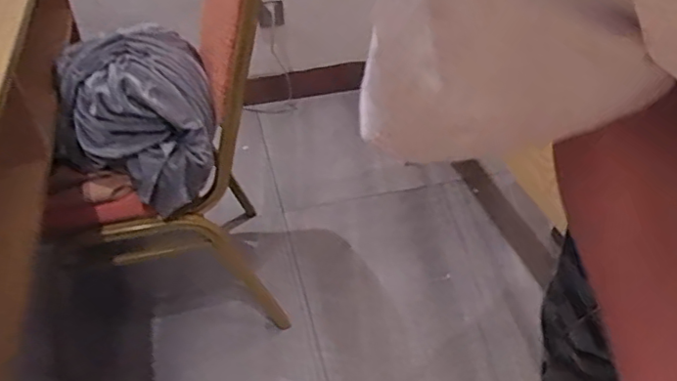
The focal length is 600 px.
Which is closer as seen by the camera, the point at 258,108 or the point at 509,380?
the point at 509,380

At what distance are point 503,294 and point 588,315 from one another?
99.7cm

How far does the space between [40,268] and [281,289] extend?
1.782 ft

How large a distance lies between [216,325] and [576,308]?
3.360ft

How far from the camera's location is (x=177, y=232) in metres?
1.124

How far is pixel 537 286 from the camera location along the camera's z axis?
4.844ft

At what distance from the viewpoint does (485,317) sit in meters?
1.411

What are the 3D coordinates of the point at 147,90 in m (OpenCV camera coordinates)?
(-0.319, -0.167, 1.006)

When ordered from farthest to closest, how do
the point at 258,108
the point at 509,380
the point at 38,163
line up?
the point at 258,108, the point at 509,380, the point at 38,163

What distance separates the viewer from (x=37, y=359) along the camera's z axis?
1.266 metres

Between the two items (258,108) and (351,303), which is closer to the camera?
(351,303)

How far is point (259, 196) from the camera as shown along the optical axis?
1.716 metres

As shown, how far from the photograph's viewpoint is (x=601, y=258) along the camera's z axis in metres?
0.341

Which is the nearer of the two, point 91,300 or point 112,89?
point 112,89

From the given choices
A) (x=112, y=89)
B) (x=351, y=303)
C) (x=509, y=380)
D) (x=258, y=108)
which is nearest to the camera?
(x=112, y=89)

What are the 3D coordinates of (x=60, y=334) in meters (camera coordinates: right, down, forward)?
(-0.598, 0.310, 1.296)

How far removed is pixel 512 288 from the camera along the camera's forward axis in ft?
4.813

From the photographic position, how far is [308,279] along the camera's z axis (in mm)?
1457

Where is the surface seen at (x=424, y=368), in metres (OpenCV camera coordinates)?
(0.185, 0.385, 1.299)

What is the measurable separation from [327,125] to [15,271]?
3.921ft

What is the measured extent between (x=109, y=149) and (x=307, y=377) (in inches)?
24.27

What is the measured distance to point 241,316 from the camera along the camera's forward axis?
4.667ft

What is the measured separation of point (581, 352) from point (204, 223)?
0.819m
